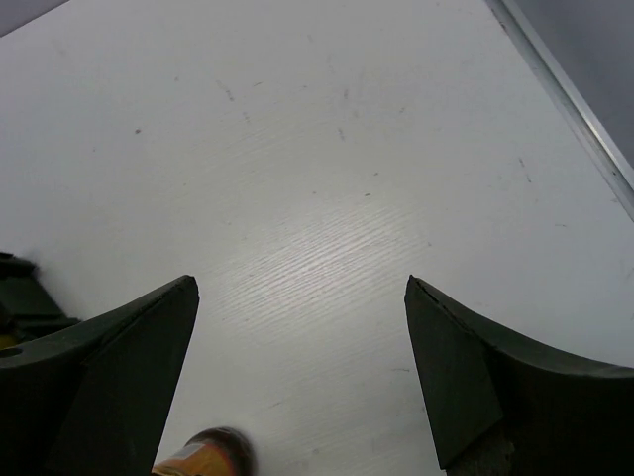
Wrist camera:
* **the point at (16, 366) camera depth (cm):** 6.4
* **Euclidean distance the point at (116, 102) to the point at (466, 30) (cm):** 38.8
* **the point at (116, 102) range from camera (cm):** 44.3
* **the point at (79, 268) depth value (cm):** 41.2
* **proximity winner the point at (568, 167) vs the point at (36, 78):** point at (568, 167)
